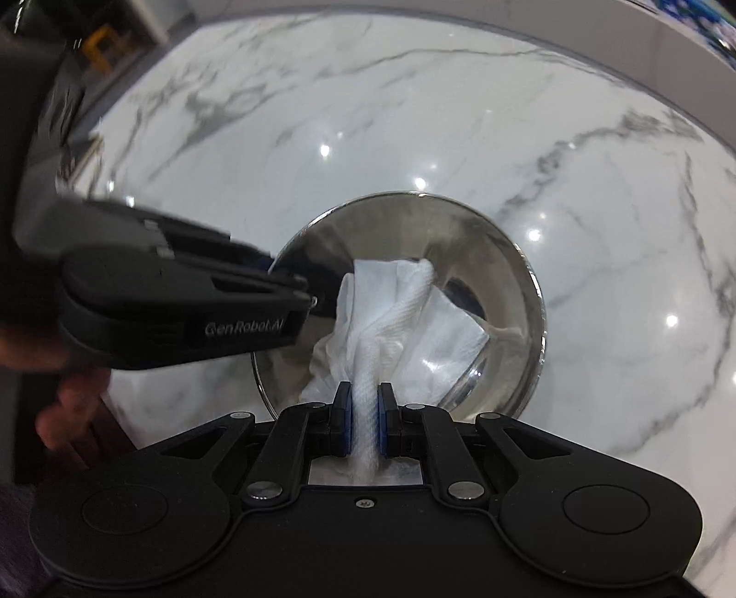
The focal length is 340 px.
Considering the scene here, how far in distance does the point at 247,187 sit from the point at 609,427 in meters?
0.334

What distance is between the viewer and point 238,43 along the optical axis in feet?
1.351

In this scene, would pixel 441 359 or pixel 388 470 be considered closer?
pixel 388 470

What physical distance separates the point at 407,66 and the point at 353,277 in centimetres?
29.4

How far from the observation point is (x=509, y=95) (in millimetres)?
263

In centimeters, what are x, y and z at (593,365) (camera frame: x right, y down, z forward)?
(14.2, 3.5, 18.1)

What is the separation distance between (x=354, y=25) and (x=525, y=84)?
0.851ft

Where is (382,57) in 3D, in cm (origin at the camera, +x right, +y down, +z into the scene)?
(1.9, -28.7, 31.4)

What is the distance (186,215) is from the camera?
28.7 centimetres

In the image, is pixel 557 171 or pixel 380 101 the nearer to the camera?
pixel 557 171

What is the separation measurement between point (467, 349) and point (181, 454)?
0.363ft

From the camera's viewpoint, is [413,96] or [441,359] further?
[413,96]

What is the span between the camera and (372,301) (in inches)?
5.69

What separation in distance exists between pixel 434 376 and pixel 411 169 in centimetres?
17.7

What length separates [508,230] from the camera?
0.721ft

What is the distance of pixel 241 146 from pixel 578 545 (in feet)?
1.215

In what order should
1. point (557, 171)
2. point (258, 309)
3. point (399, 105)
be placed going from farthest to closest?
point (399, 105) > point (557, 171) > point (258, 309)

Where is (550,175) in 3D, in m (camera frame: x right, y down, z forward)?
(0.145, -0.106, 0.228)

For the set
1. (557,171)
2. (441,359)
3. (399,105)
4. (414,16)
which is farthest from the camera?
(414,16)

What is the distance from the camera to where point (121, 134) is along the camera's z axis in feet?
1.307

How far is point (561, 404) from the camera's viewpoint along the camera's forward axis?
0.586 ft

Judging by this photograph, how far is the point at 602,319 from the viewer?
0.188 metres

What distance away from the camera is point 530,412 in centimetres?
18.1
